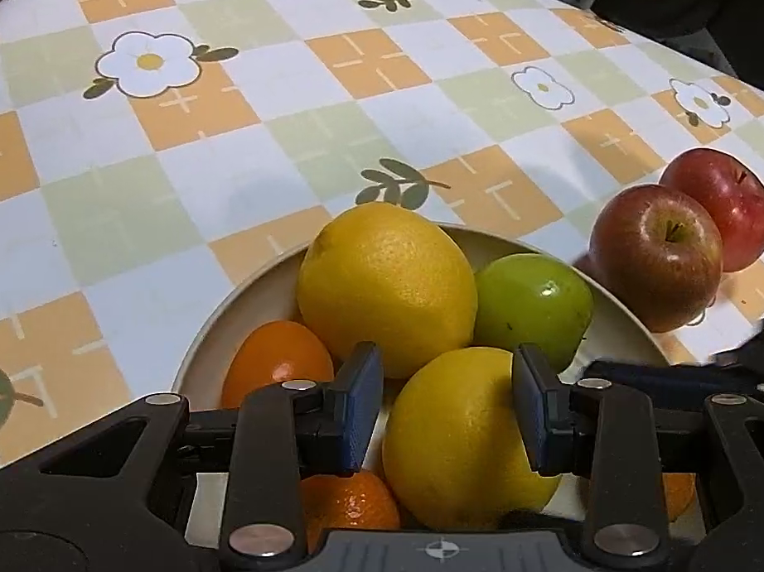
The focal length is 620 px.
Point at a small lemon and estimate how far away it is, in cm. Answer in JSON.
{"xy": [384, 278], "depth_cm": 18.8}
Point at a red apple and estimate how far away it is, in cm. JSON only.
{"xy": [734, 195], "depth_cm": 28.4}
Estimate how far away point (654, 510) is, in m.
0.066
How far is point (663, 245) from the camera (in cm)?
24.8
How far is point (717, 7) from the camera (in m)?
1.283
